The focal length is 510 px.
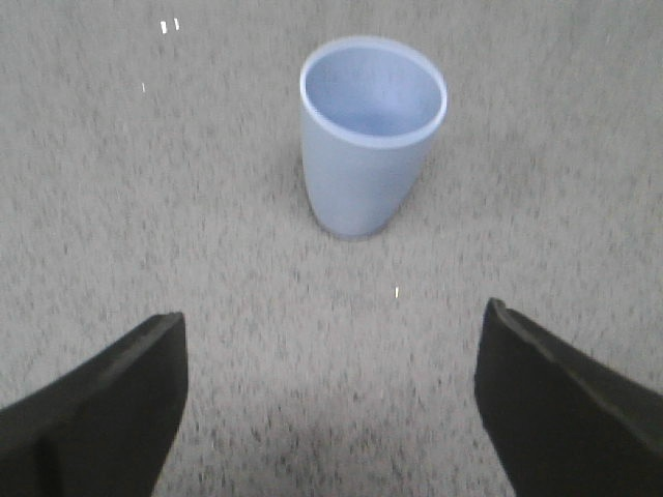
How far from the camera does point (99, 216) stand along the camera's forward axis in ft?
1.096

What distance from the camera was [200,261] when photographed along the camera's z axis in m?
0.322

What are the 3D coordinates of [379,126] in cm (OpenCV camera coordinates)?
(3.0, -6.3, 32.4)

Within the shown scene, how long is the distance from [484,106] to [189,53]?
0.252 metres

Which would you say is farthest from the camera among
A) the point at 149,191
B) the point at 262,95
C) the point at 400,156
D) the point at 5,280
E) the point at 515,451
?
the point at 262,95

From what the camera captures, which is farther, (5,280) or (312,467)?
(5,280)

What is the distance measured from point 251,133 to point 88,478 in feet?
1.092

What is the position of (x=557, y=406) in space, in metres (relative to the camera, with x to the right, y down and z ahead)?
(0.036, 0.029, 0.083)

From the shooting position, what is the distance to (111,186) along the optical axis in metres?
0.348

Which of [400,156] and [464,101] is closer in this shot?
[400,156]

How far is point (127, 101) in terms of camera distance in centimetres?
39.4

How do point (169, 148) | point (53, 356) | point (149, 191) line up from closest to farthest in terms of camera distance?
point (53, 356) → point (149, 191) → point (169, 148)

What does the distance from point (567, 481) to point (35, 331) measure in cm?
29.2

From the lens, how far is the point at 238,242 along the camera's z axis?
33.2 centimetres

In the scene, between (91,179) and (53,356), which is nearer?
(53,356)

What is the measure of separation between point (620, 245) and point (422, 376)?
0.177 m

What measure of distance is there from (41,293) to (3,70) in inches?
8.24

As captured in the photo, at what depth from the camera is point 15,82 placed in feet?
1.297

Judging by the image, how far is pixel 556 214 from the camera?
36.8cm

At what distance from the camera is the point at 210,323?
29.9 cm

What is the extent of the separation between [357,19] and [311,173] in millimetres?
248

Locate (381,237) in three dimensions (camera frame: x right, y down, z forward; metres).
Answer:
(0.033, 0.008, 0.344)

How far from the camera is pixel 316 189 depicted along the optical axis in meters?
0.304
